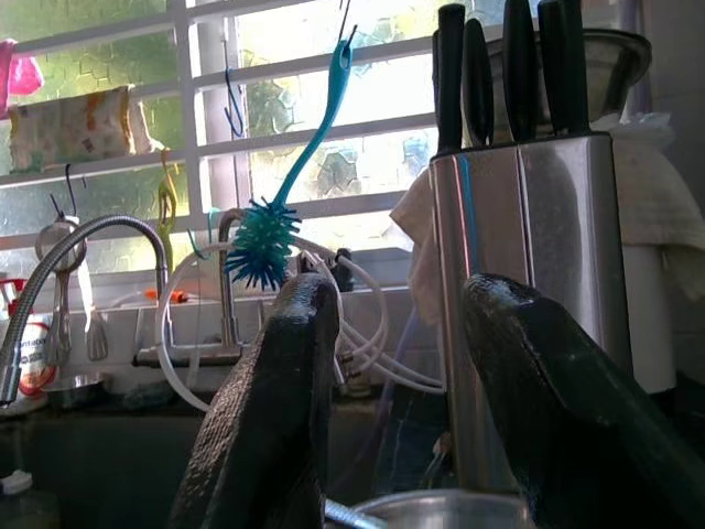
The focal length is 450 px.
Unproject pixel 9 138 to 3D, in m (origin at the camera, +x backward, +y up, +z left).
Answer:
(-0.720, 0.197, 0.570)

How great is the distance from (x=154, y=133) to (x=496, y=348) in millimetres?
734

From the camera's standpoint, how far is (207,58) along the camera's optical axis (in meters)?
0.677

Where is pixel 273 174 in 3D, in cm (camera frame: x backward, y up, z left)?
(-67.9, 12.8, 12.2)

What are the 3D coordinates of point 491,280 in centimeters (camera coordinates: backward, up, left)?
(-9.4, -0.5, -3.0)

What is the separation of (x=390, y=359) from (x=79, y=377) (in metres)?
0.477

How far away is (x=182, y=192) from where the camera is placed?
2.195 ft

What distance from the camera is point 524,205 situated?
10.34 inches

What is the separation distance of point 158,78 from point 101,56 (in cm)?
11.7

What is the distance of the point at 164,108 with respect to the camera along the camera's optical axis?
2.268 feet

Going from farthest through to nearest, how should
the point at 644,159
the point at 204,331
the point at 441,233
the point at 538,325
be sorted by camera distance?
the point at 204,331, the point at 644,159, the point at 441,233, the point at 538,325

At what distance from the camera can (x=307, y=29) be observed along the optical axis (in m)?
0.651

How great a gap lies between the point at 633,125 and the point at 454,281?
0.271m

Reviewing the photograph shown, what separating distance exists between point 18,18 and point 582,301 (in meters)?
0.984

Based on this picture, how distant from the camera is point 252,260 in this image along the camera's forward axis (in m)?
0.421

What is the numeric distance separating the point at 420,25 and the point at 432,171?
42.1 cm

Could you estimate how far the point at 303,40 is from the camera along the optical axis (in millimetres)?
652

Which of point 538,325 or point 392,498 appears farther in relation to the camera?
point 392,498

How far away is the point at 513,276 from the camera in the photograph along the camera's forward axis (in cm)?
26.4

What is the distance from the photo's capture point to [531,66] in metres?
0.300

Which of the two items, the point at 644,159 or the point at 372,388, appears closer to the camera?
the point at 644,159

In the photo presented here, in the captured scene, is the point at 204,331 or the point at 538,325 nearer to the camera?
the point at 538,325

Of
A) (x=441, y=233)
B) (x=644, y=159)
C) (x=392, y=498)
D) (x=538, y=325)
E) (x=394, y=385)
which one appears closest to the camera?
(x=538, y=325)
